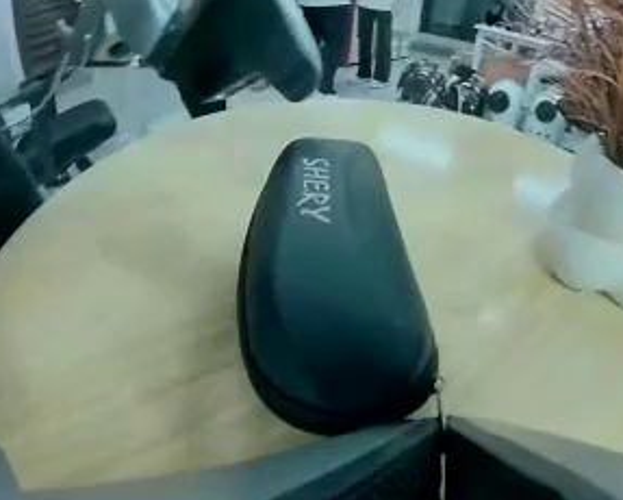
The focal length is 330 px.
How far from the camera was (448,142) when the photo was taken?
32.0cm

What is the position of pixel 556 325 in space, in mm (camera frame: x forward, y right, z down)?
(135, 125, 41)

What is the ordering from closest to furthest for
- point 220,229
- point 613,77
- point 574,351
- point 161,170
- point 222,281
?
point 613,77 → point 574,351 → point 222,281 → point 220,229 → point 161,170

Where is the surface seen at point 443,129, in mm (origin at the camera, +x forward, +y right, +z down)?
(349, 147, -145)

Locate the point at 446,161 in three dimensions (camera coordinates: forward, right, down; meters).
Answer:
(0.284, 0.121, -0.085)

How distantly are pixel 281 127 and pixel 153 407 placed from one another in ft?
0.97

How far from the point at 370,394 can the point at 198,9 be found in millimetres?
233

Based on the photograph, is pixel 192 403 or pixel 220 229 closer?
pixel 192 403

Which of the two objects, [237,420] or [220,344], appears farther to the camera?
[220,344]

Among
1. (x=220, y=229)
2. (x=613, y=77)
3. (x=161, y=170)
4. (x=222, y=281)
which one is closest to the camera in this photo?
(x=613, y=77)

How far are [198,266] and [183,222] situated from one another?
0.05 m

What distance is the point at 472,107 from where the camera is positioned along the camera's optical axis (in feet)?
5.92

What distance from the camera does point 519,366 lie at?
4.84 inches

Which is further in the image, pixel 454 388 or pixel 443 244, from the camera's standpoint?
pixel 443 244

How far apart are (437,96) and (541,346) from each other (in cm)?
197.0

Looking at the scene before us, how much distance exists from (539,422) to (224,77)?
253 mm

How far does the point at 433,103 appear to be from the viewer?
69.13 inches

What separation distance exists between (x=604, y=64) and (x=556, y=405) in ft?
0.52

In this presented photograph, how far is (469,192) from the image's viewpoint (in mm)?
240

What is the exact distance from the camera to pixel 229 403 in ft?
0.43

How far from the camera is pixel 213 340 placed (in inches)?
6.17

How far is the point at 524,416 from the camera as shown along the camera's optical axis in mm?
105

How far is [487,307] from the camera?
0.497 feet
